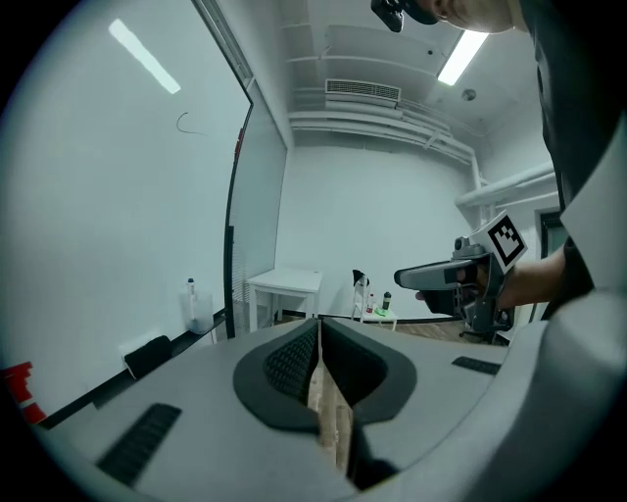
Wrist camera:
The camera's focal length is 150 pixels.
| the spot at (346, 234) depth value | 210 cm |
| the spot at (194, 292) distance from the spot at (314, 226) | 184 cm |
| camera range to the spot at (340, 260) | 211 cm |
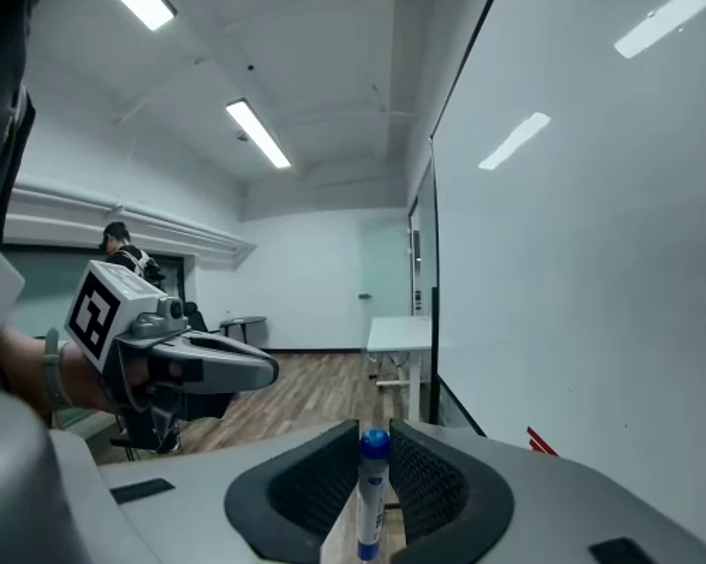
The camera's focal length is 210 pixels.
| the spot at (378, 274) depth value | 340 cm |
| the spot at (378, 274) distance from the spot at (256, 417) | 256 cm |
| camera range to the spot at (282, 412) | 184 cm |
